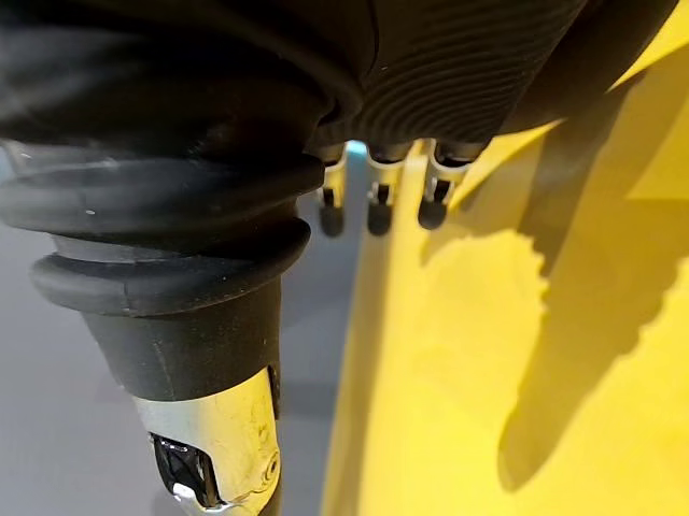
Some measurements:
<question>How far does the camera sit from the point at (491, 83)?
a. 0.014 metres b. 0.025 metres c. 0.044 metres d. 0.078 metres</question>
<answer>d</answer>
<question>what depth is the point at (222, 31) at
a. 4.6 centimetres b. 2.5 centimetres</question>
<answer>a</answer>
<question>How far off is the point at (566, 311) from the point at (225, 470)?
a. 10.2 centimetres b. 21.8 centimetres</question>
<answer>a</answer>
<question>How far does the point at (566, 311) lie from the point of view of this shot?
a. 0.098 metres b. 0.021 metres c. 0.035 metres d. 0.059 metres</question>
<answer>a</answer>
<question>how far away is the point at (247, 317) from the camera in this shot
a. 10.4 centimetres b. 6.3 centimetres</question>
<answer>b</answer>
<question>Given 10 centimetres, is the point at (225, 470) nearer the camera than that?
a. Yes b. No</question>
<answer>a</answer>
